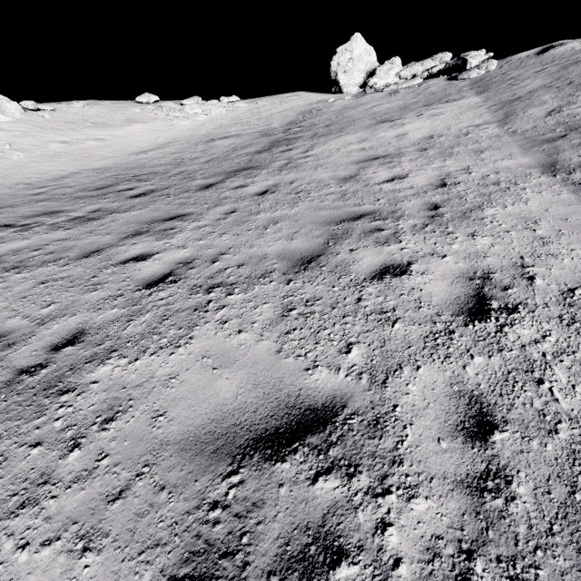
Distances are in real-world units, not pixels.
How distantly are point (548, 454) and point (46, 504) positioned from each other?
331 cm

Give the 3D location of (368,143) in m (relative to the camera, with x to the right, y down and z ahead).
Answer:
(2.63, -4.98, 9.86)

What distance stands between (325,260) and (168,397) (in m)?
2.60

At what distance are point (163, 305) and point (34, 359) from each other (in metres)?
1.40

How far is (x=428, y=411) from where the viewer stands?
2.19m

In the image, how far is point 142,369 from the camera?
285cm

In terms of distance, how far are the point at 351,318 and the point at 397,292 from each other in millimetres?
687

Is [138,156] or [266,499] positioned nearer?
[266,499]

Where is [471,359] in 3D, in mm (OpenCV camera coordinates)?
(1565, 600, 2510)

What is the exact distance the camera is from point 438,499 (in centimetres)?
175

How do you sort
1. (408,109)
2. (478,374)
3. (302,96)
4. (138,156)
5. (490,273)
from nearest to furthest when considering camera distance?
(478,374), (490,273), (408,109), (138,156), (302,96)

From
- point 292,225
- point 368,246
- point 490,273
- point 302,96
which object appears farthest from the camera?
point 302,96

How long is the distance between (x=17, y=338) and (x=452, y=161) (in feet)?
29.5

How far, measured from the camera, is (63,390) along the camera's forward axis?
9.00ft

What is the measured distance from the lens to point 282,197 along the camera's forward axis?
22.8 feet

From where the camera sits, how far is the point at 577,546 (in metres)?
1.52

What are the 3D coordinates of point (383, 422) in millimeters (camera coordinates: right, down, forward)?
(691, 981, 2158)

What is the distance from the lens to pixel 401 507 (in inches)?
68.4

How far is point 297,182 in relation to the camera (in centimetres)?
777

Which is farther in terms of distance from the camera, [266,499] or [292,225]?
[292,225]

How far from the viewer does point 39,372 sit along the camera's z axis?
2982 millimetres

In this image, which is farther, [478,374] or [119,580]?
[478,374]

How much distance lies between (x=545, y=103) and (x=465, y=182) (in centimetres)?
631
